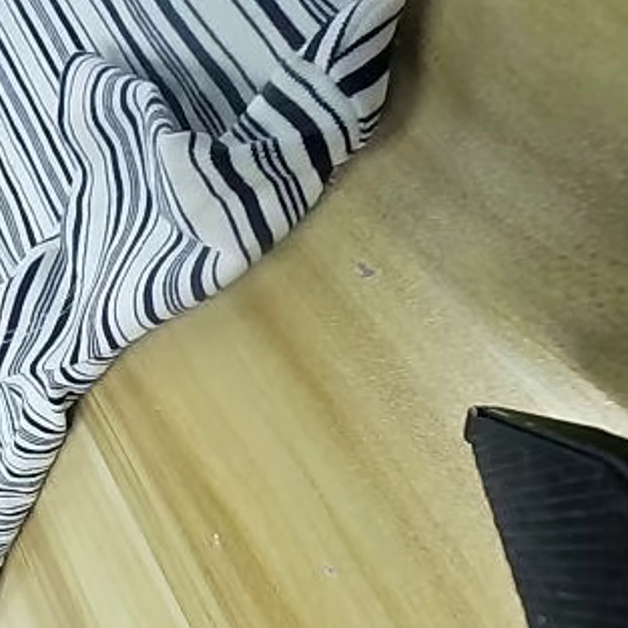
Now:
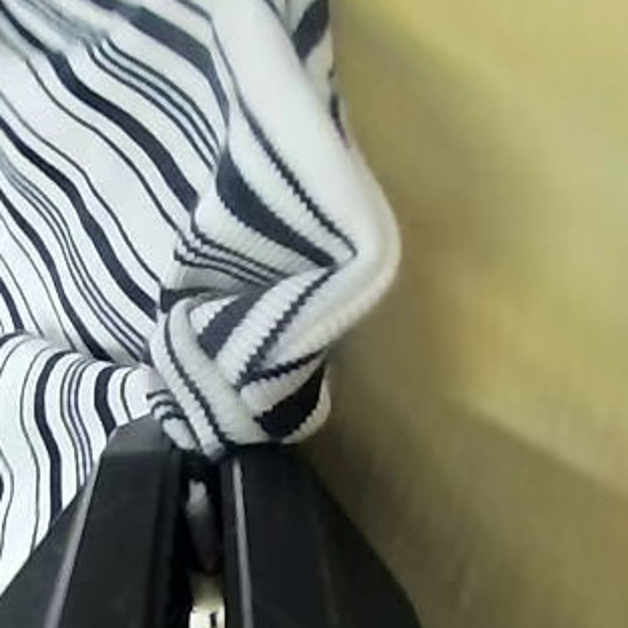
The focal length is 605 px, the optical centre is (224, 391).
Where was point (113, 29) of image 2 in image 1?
out of view
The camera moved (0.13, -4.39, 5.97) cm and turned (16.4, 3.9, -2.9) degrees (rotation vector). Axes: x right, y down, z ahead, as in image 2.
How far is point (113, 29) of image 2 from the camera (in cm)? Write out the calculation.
In image 1: out of view, so can't triangulate
Depth by eye ≈ 13.0 cm
